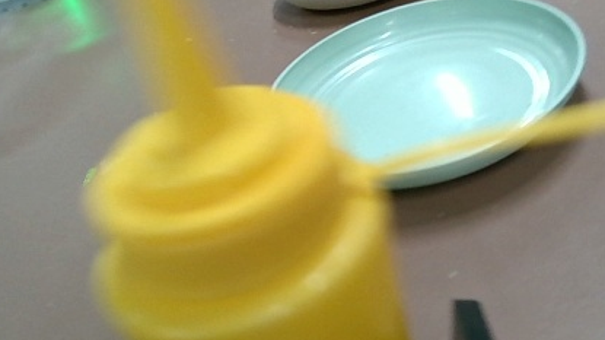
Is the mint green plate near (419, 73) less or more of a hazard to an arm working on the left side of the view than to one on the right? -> less
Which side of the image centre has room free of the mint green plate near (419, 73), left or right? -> left
